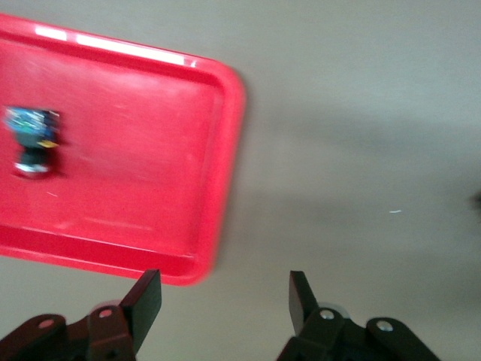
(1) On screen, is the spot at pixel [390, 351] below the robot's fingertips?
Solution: Yes.
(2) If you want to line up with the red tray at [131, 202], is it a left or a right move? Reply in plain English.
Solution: To reach the red tray at [131, 202], the hand has to go left.
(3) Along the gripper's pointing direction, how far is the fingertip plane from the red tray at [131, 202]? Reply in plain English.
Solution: Ignoring sideways offset, the red tray at [131, 202] is ahead of the fingertips along the tool axis by 19.4 cm.
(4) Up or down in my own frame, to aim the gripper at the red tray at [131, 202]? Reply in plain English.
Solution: To aim directly at the red tray at [131, 202], the end effector must shift, in its own frame, up.
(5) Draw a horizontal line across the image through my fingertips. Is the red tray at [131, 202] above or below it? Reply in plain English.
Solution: The red tray at [131, 202] appears above the fingertips in the image.
